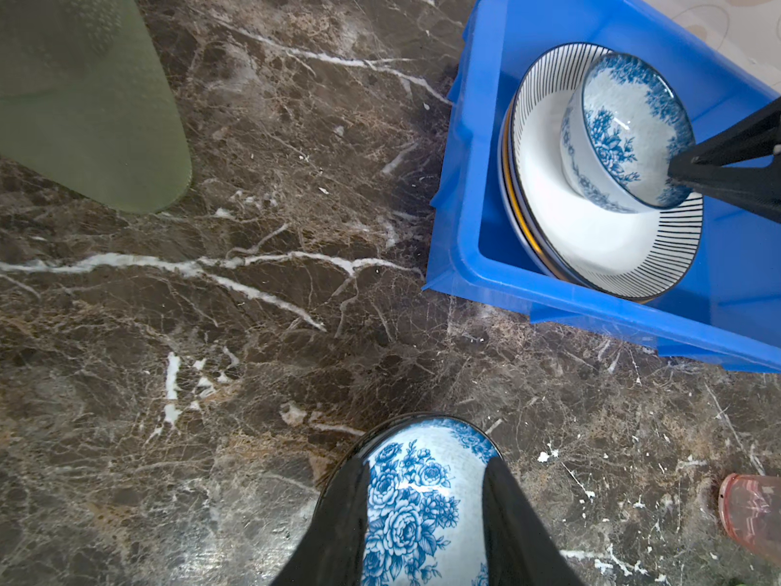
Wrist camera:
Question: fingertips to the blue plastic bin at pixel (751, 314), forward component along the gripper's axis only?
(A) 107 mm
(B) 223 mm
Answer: (B)

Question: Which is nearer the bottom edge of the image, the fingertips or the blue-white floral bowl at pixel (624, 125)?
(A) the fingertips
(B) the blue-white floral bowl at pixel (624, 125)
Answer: (A)

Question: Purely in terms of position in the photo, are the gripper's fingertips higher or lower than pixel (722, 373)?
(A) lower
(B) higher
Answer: (A)

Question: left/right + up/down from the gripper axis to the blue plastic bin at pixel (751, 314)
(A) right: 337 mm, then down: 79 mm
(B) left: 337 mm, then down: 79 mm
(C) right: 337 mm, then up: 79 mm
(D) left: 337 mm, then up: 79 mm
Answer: (A)

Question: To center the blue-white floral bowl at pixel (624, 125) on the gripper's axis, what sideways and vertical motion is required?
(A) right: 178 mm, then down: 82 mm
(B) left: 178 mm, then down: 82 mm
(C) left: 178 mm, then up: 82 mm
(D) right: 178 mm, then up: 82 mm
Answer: (D)

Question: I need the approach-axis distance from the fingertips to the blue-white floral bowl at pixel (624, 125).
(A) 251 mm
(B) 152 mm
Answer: (A)

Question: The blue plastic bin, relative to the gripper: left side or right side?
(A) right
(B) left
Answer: (A)

